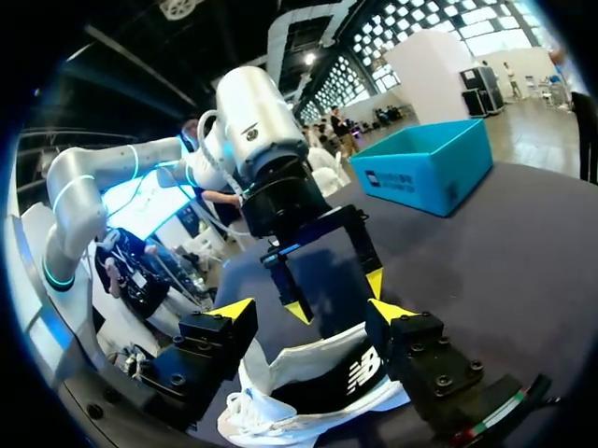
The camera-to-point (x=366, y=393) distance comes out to 120 mm.
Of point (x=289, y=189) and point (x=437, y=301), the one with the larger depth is point (x=437, y=301).
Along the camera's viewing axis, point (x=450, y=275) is 241 mm out.
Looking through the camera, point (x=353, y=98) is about 6180 mm away.
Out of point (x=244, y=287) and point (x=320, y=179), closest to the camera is point (x=244, y=287).
